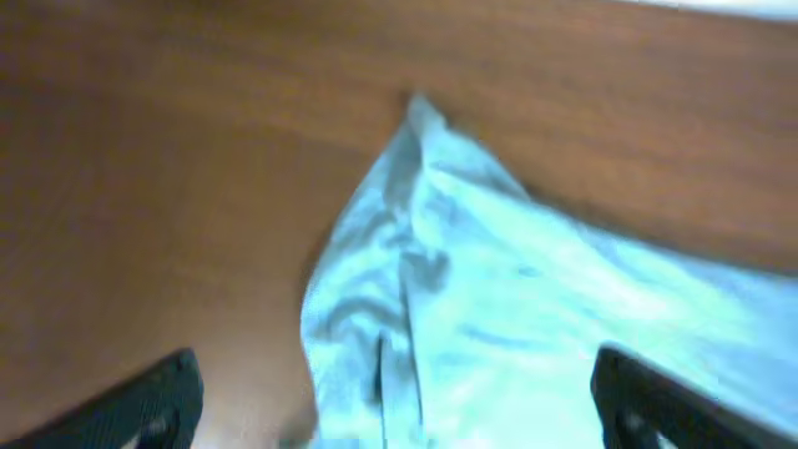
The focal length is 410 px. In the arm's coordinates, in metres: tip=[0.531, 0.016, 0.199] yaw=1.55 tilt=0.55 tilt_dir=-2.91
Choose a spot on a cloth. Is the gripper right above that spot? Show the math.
Cloth: at (471, 293)
Where the gripper would land: (440, 294)
Gap right in the image ≈ 0.023 m
Gap up in the image ≈ 0.001 m
Image right, in the arm's axes = (cos(yaw), sin(yaw)) = (cos(1.55), sin(1.55)) = (0.021, 1.000)
Image up, in the arm's axes = (-sin(yaw), cos(yaw)) = (-1.000, 0.021)
Move = gap right × image right + gap up × image up = 0.023 × (0.021, 1.000) + 0.001 × (-1.000, 0.021) = (-0.001, 0.023) m
New position = tip + move = (0.531, 0.016) + (-0.001, 0.023) = (0.530, 0.039) m
Length of the move = √((-0.001)² + 0.023²) = 0.023 m
Lined up (within 0.02 m)? 0.023 ≥ 0.02, so no
